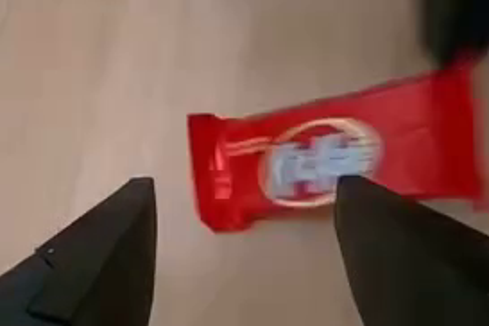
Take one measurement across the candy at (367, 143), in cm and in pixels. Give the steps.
Actual size ~ 8.2 cm
Opposite edges: (192, 165), (476, 131)
Size in the image = sqrt((476 - 192)**2 + (165 - 131)**2) = 286 px
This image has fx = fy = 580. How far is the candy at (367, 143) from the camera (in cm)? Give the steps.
Distance from the camera = focal length * actual size / size in the image = 580 * 8.2 / 286 = 16.6 cm
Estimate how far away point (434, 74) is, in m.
0.148
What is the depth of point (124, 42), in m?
0.200
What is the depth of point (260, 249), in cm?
17.9
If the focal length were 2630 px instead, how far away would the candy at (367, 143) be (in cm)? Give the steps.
Distance from the camera = focal length * actual size / size in the image = 2630 * 8.2 / 286 = 75.4 cm
